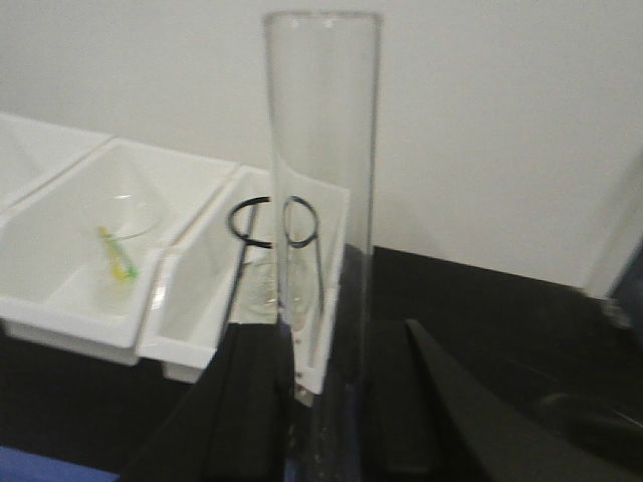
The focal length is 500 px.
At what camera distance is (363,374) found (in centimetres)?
9.2

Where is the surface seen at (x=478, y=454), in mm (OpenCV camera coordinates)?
(20, 29, 64)

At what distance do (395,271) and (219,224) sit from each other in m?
0.245

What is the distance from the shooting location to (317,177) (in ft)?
0.322

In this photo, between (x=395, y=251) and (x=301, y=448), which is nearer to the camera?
(x=301, y=448)

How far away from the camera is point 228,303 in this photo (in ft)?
1.478

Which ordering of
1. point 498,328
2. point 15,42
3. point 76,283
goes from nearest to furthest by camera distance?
1. point 76,283
2. point 498,328
3. point 15,42

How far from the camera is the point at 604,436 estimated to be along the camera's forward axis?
1.518 ft

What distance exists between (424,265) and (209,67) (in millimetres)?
363

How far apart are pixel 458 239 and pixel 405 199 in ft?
0.282

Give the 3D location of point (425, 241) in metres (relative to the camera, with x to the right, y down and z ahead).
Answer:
(0.132, 0.014, 0.639)

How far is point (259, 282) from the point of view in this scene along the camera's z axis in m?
0.468

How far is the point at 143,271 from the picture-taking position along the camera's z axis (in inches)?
16.60

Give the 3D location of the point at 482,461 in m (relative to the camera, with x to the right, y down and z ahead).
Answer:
(0.020, 0.029, 0.063)

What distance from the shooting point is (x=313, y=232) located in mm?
108

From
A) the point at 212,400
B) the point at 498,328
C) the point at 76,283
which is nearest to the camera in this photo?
the point at 212,400

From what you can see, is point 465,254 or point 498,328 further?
point 465,254

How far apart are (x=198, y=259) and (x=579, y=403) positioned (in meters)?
0.391

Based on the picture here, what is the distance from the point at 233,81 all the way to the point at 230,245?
0.640 feet

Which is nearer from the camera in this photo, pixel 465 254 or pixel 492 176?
pixel 492 176

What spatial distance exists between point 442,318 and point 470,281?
0.091 m

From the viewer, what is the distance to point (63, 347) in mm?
467

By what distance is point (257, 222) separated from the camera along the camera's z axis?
0.492 m
